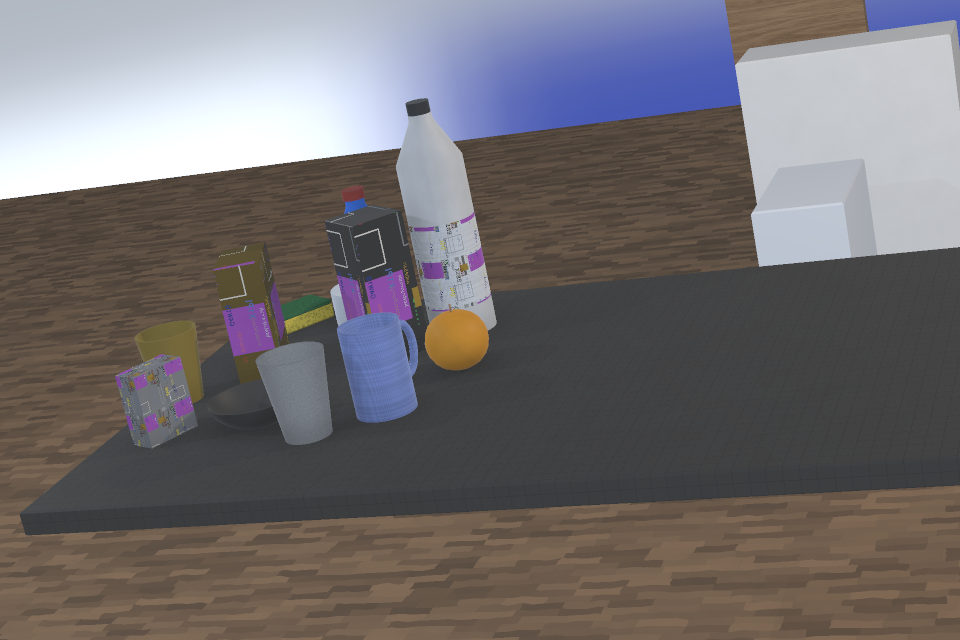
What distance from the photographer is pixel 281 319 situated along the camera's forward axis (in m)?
2.49

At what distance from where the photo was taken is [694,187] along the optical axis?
5.79 metres

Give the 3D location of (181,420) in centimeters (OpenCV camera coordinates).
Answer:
(-36.7, 12.4, 229.7)

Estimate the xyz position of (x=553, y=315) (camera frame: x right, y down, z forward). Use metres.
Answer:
(0.097, -0.006, 2.464)

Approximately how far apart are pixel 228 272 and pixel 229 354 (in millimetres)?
226

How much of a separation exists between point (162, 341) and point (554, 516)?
1379 mm

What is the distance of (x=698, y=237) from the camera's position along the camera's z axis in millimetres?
5240

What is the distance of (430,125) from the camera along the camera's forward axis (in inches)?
94.17

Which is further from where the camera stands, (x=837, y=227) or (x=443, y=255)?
(x=837, y=227)

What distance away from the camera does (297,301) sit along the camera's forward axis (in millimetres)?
2680

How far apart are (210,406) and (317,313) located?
0.39 meters

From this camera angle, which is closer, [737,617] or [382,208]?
[382,208]

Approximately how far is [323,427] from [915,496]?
1529 mm

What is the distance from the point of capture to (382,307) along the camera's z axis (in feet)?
7.83

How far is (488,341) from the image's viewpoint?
7.600 feet

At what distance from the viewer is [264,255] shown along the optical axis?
8.037 ft

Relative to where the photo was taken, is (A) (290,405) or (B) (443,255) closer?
(A) (290,405)
